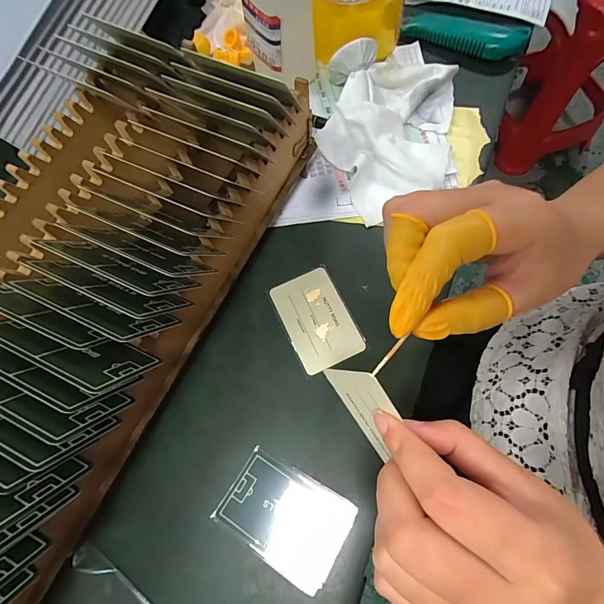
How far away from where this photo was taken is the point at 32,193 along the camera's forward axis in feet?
0.942

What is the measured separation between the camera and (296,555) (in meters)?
0.233

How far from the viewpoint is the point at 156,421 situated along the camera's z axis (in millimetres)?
279

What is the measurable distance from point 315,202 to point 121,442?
0.258 m

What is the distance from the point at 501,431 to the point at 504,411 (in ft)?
0.064

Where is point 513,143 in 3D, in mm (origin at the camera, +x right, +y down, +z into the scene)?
(697, -518, 1146)

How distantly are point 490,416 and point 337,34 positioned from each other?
428mm

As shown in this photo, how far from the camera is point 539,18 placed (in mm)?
410

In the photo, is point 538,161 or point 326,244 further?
point 538,161

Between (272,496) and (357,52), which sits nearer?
(272,496)

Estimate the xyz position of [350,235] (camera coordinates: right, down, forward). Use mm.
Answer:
(46, -61, 328)

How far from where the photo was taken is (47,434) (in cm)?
22.7

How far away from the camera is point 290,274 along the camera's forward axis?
0.315 metres

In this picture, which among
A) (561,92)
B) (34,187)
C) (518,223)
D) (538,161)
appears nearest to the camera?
(518,223)

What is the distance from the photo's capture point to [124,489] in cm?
25.9

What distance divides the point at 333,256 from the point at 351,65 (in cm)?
19.8

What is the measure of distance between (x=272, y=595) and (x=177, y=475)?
0.349ft

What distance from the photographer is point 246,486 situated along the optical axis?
0.830 feet

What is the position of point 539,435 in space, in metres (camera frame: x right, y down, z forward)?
(0.215, 0.121, 0.297)

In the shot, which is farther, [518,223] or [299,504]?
[299,504]

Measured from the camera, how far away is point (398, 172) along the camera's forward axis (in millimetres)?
334

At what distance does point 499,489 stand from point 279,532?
0.522 ft

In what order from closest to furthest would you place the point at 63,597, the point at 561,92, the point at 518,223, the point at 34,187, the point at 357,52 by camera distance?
the point at 518,223 < the point at 63,597 < the point at 34,187 < the point at 357,52 < the point at 561,92
